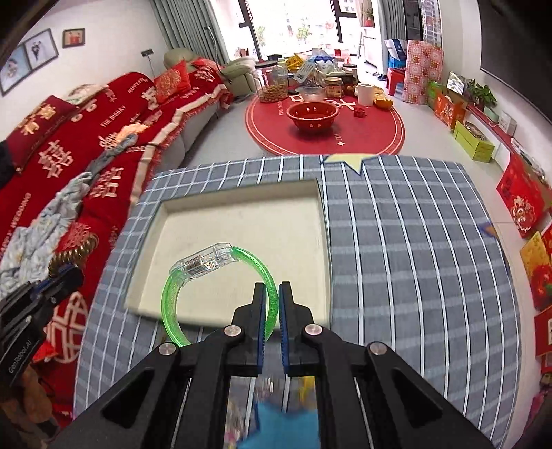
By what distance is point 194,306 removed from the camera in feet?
0.866

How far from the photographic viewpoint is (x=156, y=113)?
1.296 m

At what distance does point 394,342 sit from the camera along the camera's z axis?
0.189 metres

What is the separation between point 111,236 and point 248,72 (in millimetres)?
2112

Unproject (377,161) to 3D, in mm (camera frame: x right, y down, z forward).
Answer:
(207, -144, 355)

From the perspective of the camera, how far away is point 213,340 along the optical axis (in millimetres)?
67

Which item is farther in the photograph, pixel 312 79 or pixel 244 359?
pixel 312 79

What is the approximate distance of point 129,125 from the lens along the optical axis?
1.083m

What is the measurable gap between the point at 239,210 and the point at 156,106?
1.969 meters

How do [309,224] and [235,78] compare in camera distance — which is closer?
[309,224]

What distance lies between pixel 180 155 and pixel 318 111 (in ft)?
3.320

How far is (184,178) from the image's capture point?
448 millimetres

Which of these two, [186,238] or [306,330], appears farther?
[186,238]

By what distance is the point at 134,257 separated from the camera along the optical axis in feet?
1.133

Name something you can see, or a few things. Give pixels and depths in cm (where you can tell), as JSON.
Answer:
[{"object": "grey checked cloth", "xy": [414, 259], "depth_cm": 23.7}, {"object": "tray", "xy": [242, 225], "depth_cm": 32.7}, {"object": "green translucent bangle", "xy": [207, 276]}]

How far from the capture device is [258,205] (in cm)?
34.4

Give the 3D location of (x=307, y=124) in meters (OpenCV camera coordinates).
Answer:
(0.119, -0.359, 0.611)

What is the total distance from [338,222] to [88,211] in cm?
104.6
